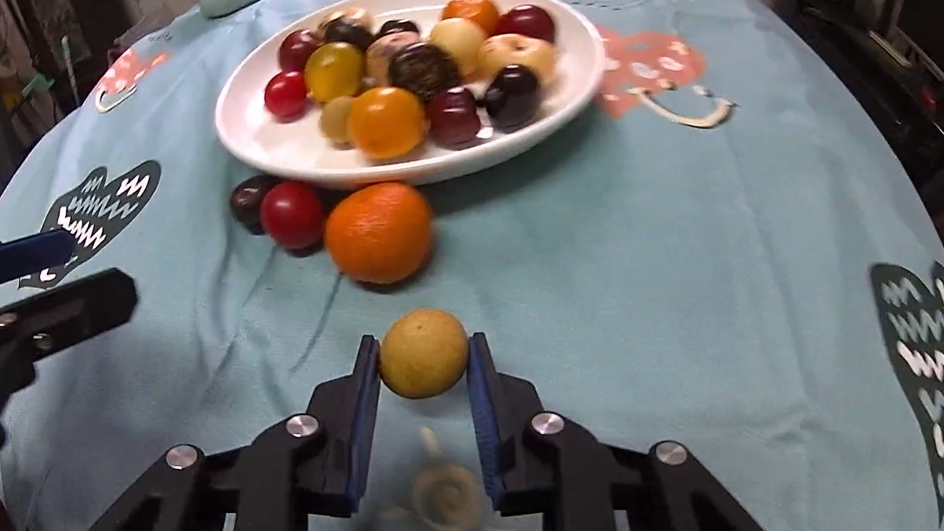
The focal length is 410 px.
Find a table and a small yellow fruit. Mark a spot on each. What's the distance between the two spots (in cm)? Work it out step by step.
Table: pixel (666, 274), depth ≈ 15.5 cm
Small yellow fruit: pixel (424, 353), depth ≈ 10.7 cm
Difference across the image ≈ 10.5 cm
Depth difference = 15.5 - 10.7 = 4.8 cm
Straight-line distance = √(difference across the image² + depth difference²) = √(10.5² + 4.8²) = 11.5 cm
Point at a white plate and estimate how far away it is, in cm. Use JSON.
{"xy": [271, 140], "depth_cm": 24.1}
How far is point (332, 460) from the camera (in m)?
0.07
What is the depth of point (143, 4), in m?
1.17
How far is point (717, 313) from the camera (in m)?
0.14
